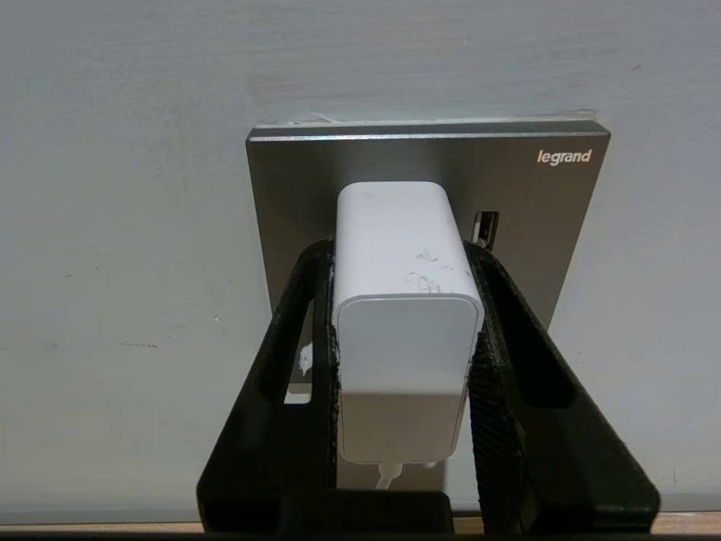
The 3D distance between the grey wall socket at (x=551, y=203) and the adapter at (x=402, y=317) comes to 2.6 in.
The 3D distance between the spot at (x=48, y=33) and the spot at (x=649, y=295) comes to 7.9 in.
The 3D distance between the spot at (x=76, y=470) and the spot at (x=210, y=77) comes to 7.7 in.
